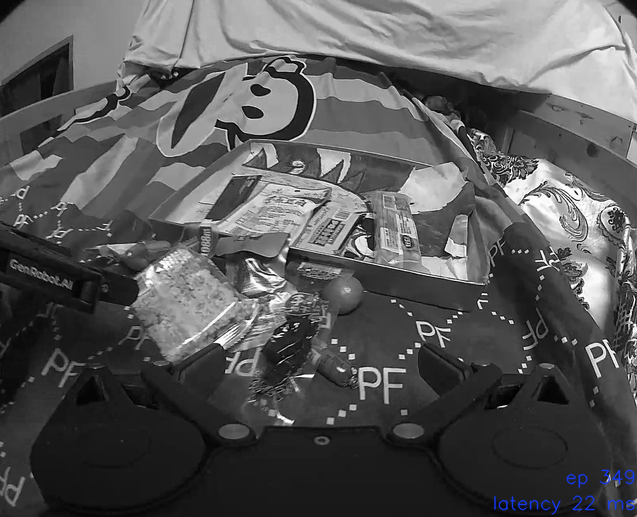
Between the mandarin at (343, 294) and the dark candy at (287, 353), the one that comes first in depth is the dark candy.
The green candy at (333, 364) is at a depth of 7 inches.
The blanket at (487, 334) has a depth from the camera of 9 inches.
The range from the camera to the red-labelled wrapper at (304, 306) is 8 inches.
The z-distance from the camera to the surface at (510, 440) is 2 inches.
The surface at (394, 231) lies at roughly 11 inches from the camera.
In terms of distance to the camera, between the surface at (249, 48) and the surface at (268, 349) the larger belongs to the surface at (249, 48).
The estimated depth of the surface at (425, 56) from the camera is 20 inches.
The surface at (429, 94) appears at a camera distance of 24 inches.
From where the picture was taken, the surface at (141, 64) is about 23 inches away.
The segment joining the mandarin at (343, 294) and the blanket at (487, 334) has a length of 5 inches.
